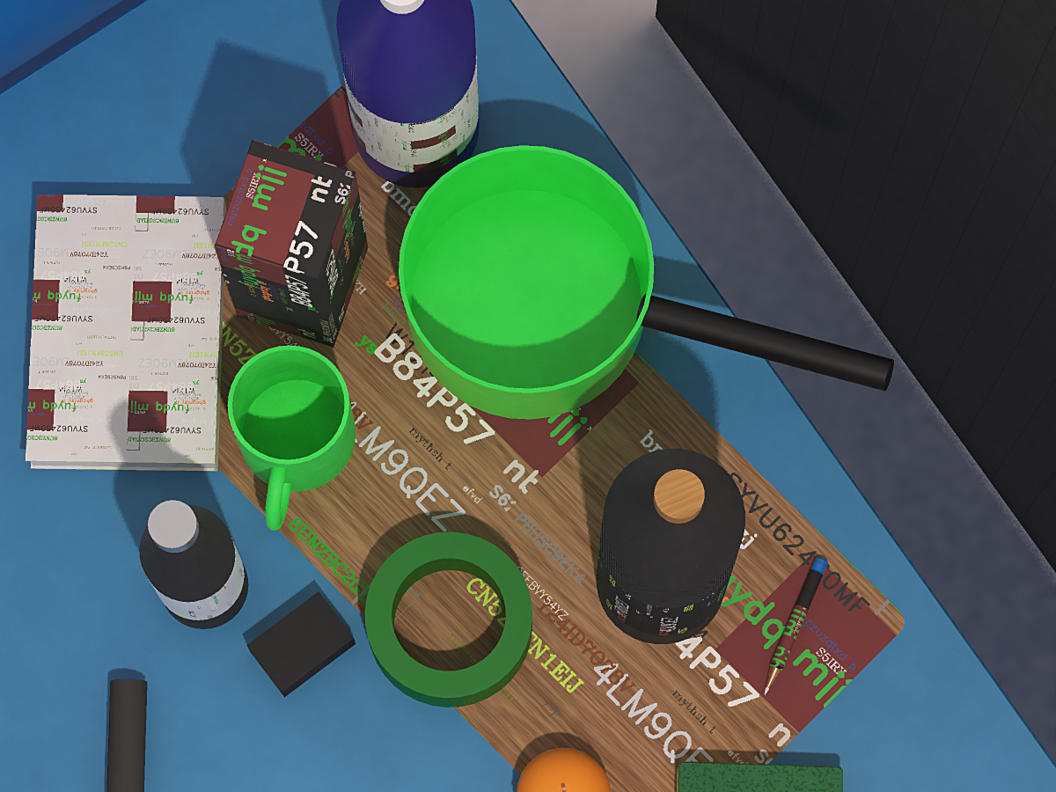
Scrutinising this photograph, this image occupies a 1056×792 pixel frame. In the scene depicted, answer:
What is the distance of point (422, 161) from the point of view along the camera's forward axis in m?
2.49

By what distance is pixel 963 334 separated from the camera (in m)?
3.17

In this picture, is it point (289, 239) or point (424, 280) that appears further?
point (424, 280)

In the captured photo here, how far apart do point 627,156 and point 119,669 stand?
44.78 inches

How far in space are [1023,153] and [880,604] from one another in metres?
0.40

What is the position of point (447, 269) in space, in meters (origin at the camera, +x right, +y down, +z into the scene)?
(-0.056, -0.087, 2.536)

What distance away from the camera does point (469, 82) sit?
2.40 m

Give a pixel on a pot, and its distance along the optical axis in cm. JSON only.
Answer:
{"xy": [558, 289], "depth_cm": 253.3}

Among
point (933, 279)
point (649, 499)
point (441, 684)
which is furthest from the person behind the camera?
point (933, 279)

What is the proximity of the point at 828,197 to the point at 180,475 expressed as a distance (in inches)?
38.52

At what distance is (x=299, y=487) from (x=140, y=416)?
11.8cm

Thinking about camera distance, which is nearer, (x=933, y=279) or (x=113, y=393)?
(x=113, y=393)

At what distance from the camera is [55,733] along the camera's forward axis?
2472mm

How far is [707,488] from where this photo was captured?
222.6cm

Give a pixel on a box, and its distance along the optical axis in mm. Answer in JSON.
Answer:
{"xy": [292, 243], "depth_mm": 2345}

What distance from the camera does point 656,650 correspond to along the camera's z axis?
248.4 cm

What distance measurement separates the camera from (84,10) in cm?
258.2

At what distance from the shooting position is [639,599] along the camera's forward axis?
2329 mm

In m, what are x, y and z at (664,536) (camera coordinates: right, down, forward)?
(0.083, 0.085, 2.220)
